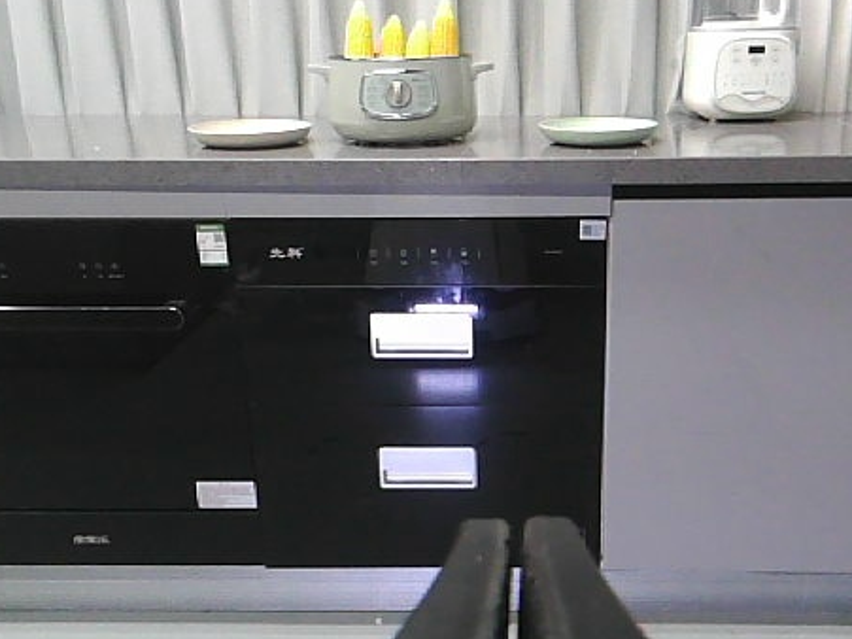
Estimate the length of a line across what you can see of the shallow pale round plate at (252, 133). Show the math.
Real size ≈ 17.4 cm
Opposite edges: (195, 136), (308, 131)
Apparent size = √((308 - 195)² + (136 - 131)²) = 113 px
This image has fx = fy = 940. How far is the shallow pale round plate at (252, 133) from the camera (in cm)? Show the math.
Depth = focal length · real size / apparent size = 940 · 17.4 / 113 = 144.7 cm
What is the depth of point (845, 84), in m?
1.914
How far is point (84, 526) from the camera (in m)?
1.623
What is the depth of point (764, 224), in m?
1.416
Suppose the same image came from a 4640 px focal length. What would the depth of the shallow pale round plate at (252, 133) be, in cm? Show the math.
Depth = focal length · real size / apparent size = 4640 · 17.4 / 113 = 714.5 cm
